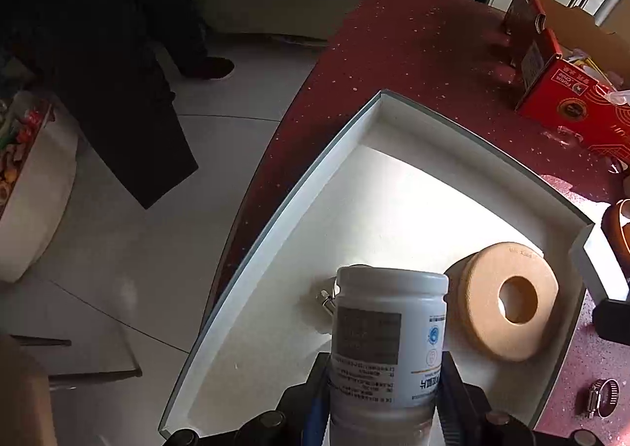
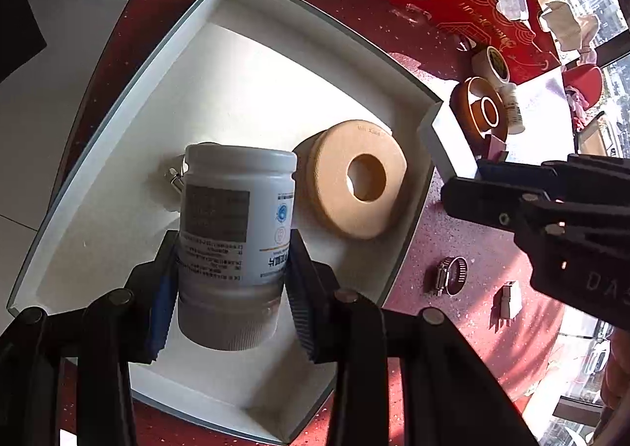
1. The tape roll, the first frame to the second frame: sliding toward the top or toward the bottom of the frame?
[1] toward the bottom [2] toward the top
[2] toward the top
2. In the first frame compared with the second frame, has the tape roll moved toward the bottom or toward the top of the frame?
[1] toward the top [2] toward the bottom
[2] toward the bottom
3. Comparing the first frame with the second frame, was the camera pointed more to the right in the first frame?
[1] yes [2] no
[2] no
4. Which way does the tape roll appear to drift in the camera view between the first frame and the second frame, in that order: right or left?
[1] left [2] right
[1] left
